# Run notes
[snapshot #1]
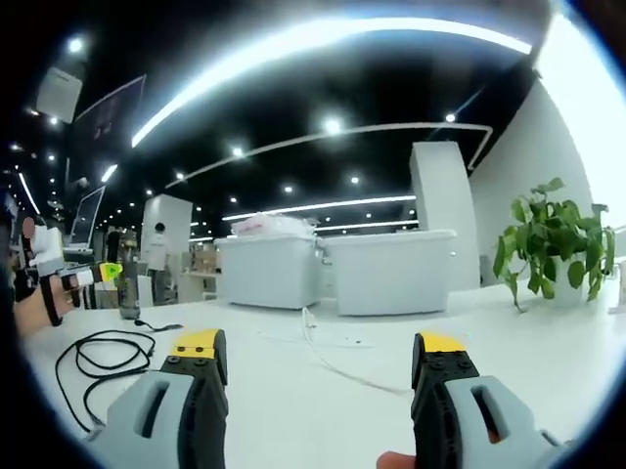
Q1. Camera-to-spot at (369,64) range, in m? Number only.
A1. 1.66

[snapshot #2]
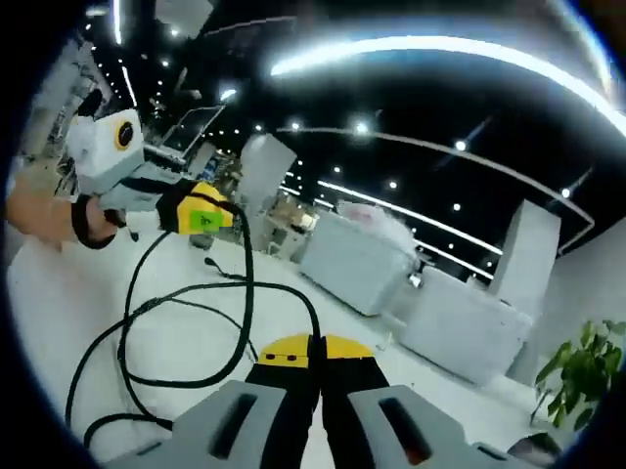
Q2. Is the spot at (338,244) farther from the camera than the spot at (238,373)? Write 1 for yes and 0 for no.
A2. 1

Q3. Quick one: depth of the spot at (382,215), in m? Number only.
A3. 0.70

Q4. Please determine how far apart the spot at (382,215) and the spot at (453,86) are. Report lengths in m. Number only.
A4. 2.14

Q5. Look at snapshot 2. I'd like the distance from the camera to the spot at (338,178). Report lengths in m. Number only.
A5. 5.25

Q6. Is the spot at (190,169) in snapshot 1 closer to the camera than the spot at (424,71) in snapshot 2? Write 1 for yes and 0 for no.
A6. 0

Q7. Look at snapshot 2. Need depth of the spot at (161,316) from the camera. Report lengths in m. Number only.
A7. 0.18

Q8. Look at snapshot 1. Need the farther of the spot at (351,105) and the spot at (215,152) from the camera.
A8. spot at (215,152)

